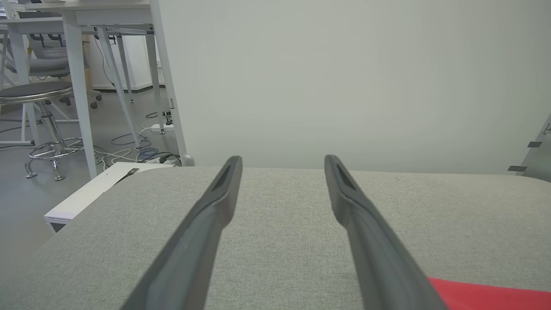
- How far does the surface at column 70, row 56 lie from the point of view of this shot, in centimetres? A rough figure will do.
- Somewhere near 80 cm.
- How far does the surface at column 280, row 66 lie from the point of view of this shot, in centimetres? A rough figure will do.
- Somewhere near 61 cm.
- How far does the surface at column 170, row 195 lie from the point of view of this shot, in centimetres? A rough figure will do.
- Somewhere near 41 cm.
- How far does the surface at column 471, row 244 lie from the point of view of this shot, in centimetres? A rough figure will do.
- Somewhere near 30 cm.
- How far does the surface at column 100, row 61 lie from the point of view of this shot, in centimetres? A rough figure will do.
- Somewhere near 270 cm.
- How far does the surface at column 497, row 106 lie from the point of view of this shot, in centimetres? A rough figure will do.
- Somewhere near 59 cm.
